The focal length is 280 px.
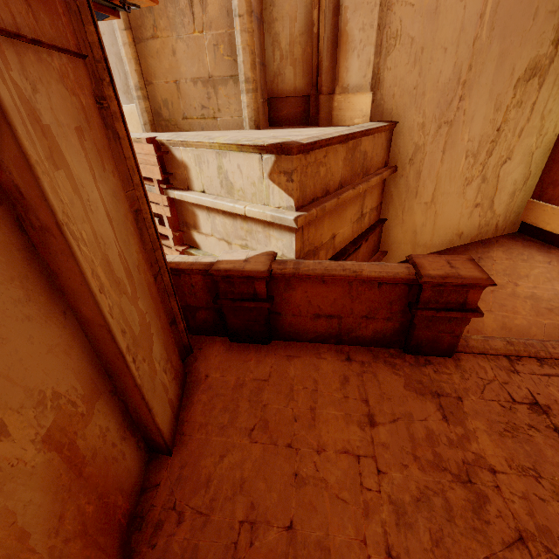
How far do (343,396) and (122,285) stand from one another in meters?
2.53

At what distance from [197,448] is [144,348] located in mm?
1214

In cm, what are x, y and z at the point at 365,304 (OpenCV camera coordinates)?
(105, 30, 342)

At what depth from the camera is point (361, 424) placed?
2.88 metres

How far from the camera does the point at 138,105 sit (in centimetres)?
606

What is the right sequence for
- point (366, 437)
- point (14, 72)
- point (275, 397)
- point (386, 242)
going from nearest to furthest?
point (14, 72), point (366, 437), point (275, 397), point (386, 242)

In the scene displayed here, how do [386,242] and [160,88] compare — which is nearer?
[160,88]

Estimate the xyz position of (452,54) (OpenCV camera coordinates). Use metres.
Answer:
(3.35, -4.37, 5.43)

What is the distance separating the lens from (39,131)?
137 centimetres

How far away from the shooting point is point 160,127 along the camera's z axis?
635 centimetres

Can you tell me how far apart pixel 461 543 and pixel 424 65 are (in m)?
7.17

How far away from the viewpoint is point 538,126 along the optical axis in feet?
20.9

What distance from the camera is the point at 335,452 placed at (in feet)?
8.75

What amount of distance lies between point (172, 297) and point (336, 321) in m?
2.05

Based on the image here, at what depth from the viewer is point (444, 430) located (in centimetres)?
280

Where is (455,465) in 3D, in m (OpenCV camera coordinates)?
(1.59, 1.68, 2.53)

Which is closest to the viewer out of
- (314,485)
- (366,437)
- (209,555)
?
(209,555)

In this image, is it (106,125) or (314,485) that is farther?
(314,485)

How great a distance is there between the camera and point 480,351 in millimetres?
3602

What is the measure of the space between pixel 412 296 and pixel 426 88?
16.2 feet

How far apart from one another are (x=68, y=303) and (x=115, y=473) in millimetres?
1367

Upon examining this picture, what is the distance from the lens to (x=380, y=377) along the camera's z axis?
11.0 feet

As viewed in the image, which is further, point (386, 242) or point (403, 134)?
point (386, 242)
